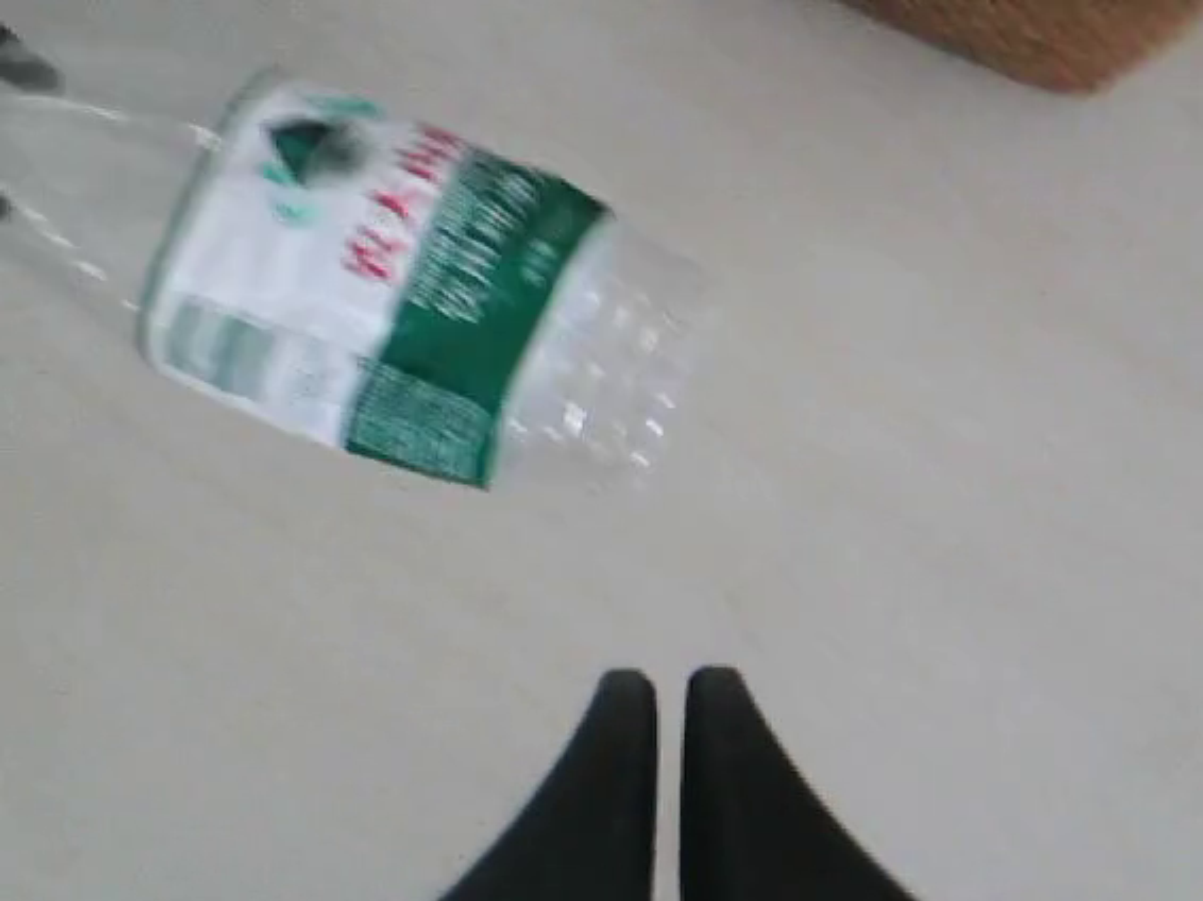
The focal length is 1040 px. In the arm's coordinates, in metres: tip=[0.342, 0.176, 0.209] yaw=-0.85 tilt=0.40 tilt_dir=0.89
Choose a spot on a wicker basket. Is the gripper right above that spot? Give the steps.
Wicker basket: pixel (1055, 43)
Spot straight below the gripper: (709, 588)
Gap right in the picture: about 0.097 m
Gap up in the picture: about 0.162 m
Picture right, in the arm's axes = (cos(yaw), sin(yaw)) = (cos(-0.85), sin(-0.85)) = (0.660, -0.751)
Picture up, in the arm's axes = (-sin(yaw), cos(yaw)) = (0.751, 0.660)
Move = gap right * picture right + gap up * picture up = 0.097 * (0.660, -0.751) + 0.162 * (0.751, 0.660) = (0.186, 0.034) m
Target = tip + move = (0.342, 0.176) + (0.186, 0.034) = (0.528, 0.210) m
Distance to move = sqrt(0.186^2 + 0.034^2) = 0.189 m
Lined up (within 0.02 m)? 0.189 >= 0.02, so no
